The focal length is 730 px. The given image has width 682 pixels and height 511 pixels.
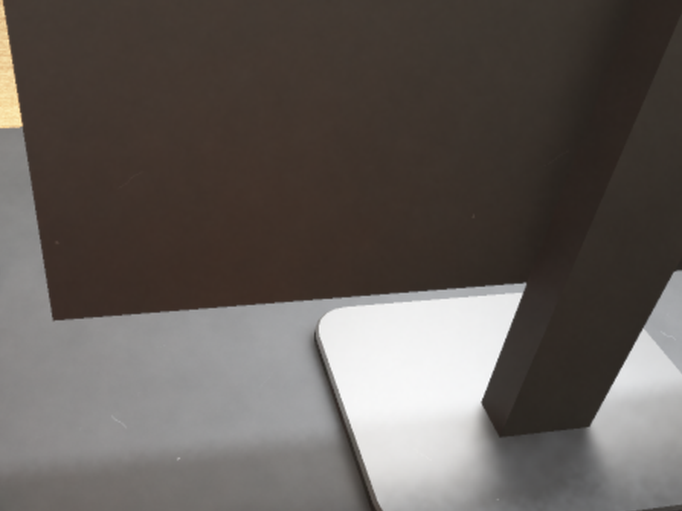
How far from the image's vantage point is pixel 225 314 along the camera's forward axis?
0.481m

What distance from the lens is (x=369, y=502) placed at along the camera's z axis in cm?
38.3

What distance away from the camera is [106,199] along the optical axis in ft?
0.938

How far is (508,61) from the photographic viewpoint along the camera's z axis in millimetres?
299

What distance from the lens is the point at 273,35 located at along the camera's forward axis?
0.263 meters

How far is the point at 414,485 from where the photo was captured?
0.389 meters

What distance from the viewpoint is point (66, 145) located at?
26.6cm

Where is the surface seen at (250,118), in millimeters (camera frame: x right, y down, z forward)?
(-36, -54, 282)

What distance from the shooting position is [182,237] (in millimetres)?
309

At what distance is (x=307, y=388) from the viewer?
1.451ft
